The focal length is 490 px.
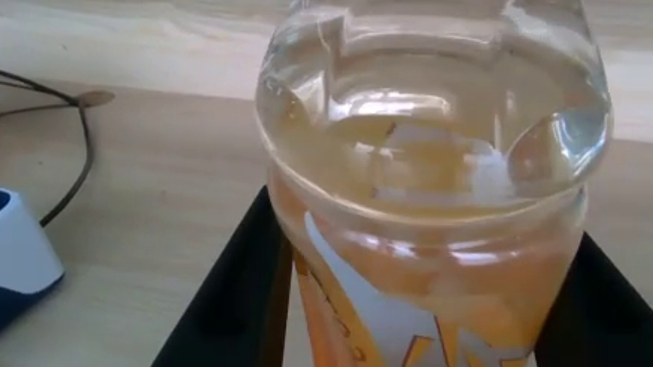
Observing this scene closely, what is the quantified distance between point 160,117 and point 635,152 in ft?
1.564

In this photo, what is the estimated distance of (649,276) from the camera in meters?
0.298

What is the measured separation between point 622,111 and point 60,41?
615 mm

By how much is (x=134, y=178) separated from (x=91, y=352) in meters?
0.193

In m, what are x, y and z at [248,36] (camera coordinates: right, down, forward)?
(-0.080, -0.154, 0.531)

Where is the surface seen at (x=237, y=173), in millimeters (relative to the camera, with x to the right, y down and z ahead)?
(-75, -8, 437)

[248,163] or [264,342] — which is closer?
[264,342]

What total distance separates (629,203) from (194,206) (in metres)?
0.341

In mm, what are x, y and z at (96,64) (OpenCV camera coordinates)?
(-269, -139, 609)

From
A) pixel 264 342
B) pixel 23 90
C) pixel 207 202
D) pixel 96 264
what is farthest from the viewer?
pixel 23 90

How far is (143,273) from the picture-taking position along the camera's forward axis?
0.336m

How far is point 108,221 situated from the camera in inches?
15.39

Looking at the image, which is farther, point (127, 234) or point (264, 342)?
point (127, 234)

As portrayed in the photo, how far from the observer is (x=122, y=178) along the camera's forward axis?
445 millimetres

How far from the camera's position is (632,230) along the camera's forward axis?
1.104 ft

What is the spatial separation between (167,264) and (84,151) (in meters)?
0.211

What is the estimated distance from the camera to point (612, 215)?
0.352m

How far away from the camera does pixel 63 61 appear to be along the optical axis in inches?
24.44

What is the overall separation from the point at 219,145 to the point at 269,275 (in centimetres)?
40.5

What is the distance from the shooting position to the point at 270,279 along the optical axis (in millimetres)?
93

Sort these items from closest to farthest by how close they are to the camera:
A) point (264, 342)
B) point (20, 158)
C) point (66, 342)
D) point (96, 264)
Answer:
point (264, 342) → point (66, 342) → point (96, 264) → point (20, 158)

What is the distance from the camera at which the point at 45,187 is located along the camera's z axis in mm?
441

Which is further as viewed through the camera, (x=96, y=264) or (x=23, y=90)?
(x=23, y=90)
